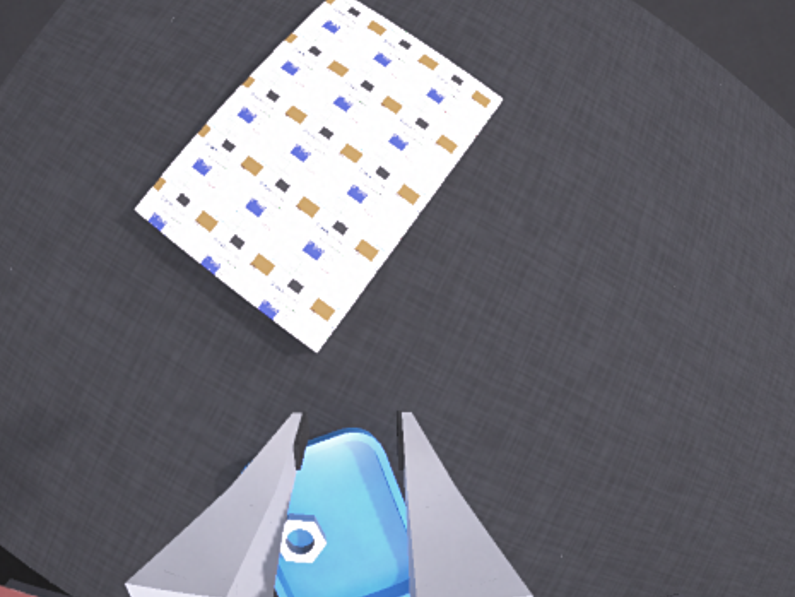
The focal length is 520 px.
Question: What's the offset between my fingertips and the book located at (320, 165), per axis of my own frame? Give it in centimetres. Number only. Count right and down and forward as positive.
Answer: [-3.6, -5.9, 24.4]

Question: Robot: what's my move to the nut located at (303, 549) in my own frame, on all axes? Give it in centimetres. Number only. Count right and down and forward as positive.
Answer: [-4.9, 20.4, 15.5]

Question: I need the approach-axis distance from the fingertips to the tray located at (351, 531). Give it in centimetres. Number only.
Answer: 17.1

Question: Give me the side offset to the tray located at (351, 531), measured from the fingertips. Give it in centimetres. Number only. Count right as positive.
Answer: -1.5

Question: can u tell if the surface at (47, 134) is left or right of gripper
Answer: left

